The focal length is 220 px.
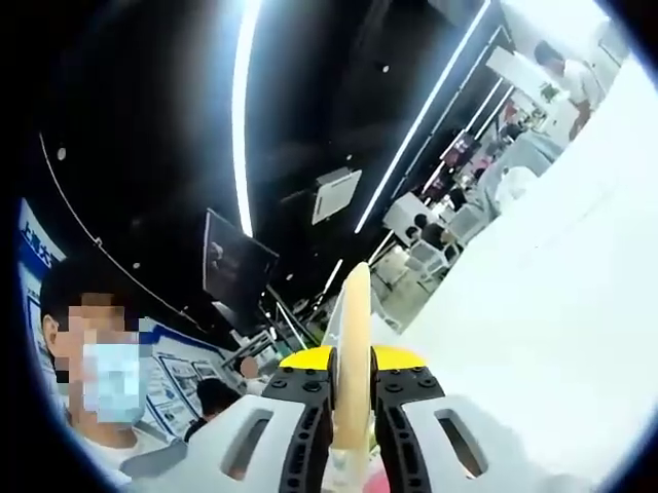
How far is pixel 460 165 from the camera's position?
3040mm

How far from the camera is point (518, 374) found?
0.107 meters
